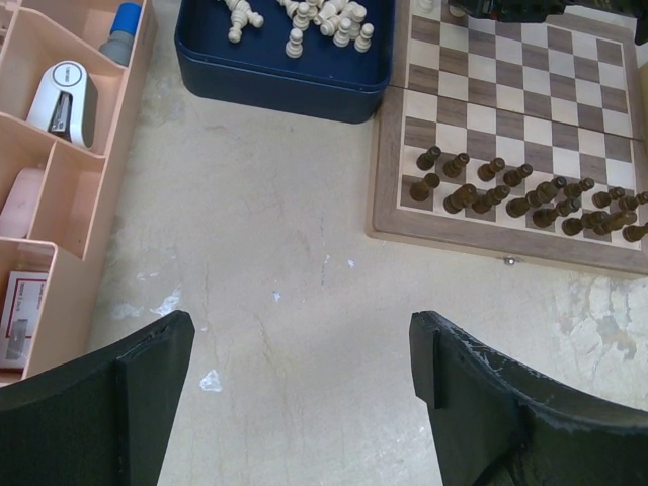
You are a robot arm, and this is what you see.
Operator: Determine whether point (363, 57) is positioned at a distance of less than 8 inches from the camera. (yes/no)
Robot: No
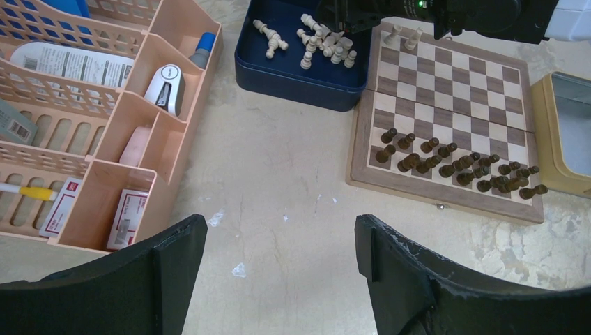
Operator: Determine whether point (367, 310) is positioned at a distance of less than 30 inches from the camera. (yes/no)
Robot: Yes
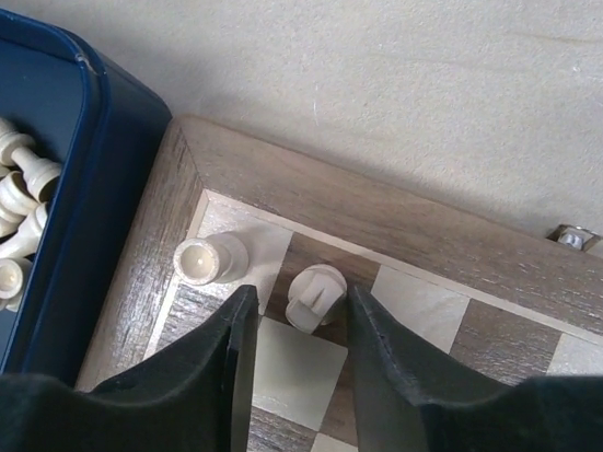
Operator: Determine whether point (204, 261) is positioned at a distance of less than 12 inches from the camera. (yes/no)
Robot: Yes
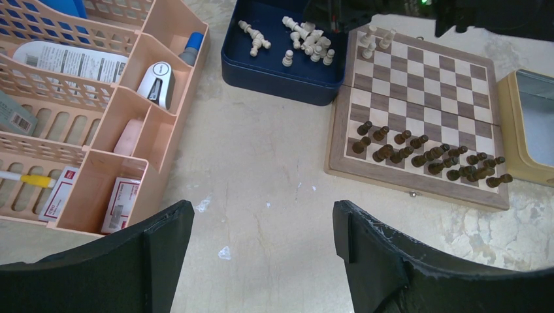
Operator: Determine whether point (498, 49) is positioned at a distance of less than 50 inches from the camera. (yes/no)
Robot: Yes
